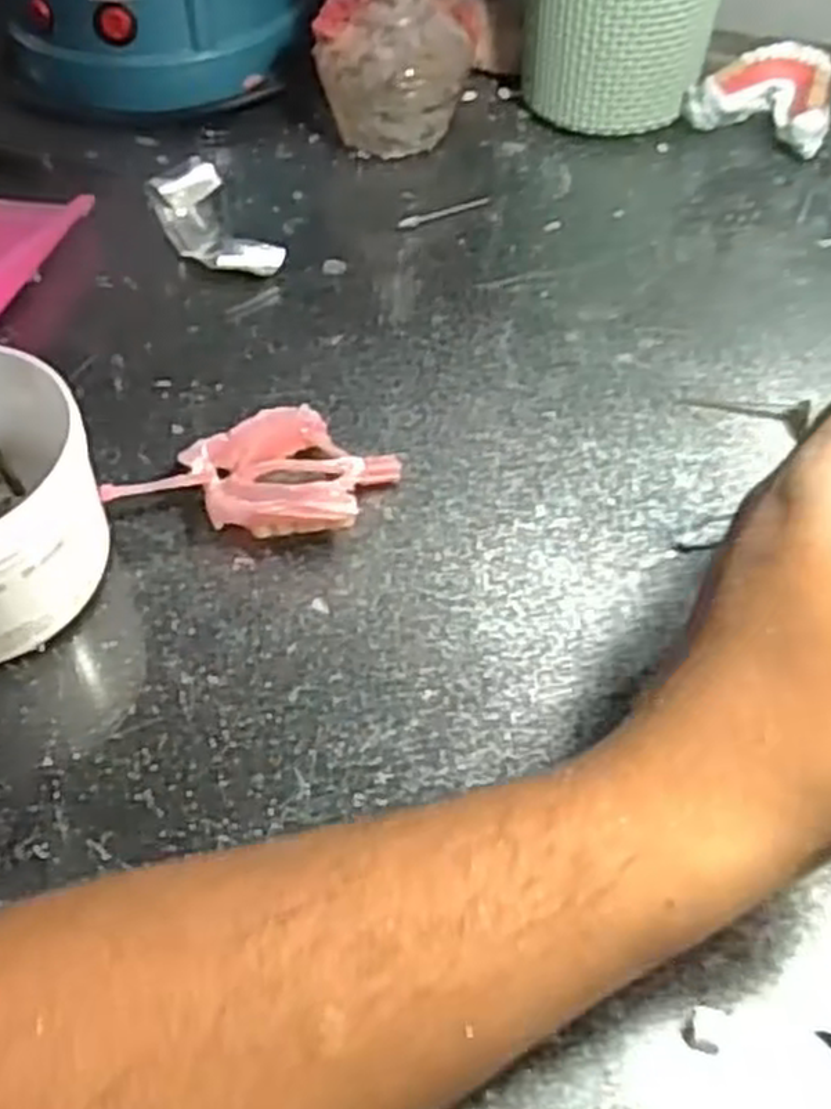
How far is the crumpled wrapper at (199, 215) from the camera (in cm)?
47.4
